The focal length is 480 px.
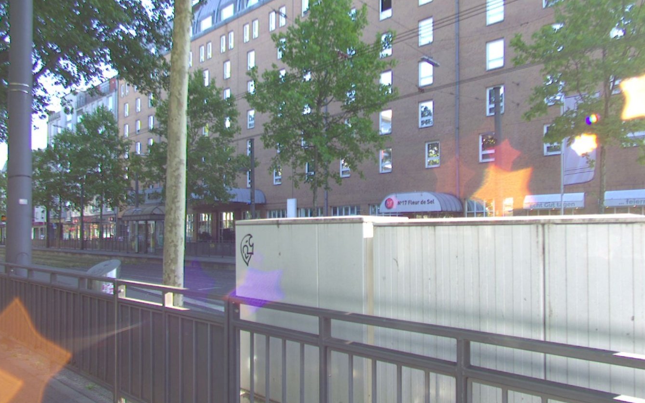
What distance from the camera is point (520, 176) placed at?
28381 millimetres

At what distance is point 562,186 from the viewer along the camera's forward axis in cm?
2676

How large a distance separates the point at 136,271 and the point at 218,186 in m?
9.41

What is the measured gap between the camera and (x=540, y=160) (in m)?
27.6

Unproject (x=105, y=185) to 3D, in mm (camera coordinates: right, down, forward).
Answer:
(-18578, -1297, 41107)

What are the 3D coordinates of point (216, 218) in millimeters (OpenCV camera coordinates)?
(-10899, 1742, 49309)

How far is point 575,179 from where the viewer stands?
2195 centimetres

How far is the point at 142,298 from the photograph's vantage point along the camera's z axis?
10.2 meters

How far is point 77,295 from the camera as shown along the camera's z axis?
10474mm

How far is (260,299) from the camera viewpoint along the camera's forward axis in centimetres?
1196

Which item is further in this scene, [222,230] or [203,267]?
[222,230]

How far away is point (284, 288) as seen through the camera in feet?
46.6

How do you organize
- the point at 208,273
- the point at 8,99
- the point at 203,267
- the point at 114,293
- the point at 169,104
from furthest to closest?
1. the point at 203,267
2. the point at 208,273
3. the point at 8,99
4. the point at 114,293
5. the point at 169,104

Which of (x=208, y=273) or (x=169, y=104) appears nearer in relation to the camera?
(x=169, y=104)

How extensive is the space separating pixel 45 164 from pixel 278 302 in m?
42.8

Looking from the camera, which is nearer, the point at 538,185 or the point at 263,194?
the point at 538,185

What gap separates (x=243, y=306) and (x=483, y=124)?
77.4ft

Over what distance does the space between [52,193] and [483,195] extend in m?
37.6

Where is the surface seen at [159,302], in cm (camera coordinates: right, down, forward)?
(-333, 202, 977)

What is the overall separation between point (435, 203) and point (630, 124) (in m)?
17.6

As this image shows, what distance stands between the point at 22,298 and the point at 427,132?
30.0 metres

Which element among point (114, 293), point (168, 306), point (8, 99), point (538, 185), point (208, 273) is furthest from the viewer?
point (538, 185)

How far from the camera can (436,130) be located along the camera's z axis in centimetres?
3234
